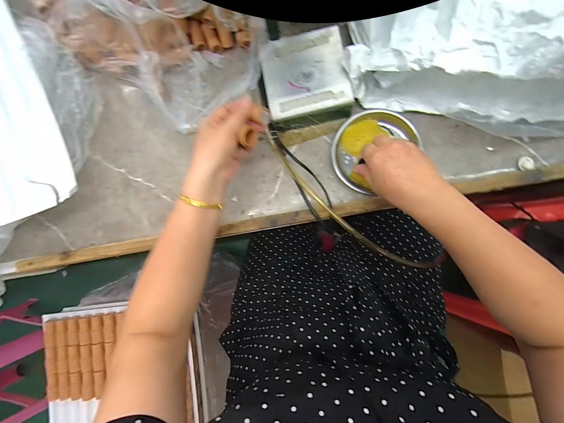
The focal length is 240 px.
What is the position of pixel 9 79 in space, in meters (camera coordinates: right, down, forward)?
(-0.438, -0.213, 0.381)

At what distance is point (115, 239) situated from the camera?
16.52 inches

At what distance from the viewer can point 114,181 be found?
1.394 ft

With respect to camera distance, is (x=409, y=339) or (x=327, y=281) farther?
(x=327, y=281)

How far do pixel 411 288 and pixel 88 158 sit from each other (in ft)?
2.012

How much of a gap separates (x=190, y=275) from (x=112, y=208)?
0.243m

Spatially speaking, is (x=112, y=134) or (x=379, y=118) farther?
(x=112, y=134)

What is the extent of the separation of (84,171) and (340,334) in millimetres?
496

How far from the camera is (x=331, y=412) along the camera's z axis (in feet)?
0.532

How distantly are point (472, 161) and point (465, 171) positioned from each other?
0.054 feet

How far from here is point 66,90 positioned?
388mm

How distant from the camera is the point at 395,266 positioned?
0.439m

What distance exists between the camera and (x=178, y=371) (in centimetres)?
26.3

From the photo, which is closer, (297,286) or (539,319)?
(539,319)

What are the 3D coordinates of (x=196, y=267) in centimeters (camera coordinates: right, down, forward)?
(-10.9, 7.1, 30.2)

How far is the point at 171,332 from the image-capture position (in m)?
0.276

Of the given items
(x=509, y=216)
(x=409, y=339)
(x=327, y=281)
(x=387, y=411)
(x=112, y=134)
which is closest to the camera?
(x=387, y=411)

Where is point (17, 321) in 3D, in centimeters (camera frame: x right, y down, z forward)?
(-112.8, 46.7, 101.0)

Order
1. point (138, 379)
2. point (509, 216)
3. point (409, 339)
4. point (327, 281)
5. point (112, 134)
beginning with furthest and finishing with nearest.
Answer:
point (509, 216) → point (112, 134) → point (327, 281) → point (409, 339) → point (138, 379)

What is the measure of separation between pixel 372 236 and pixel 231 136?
0.341 m

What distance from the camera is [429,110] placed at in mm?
360

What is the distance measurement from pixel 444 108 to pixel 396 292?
297 mm

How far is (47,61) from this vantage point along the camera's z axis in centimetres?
37.7
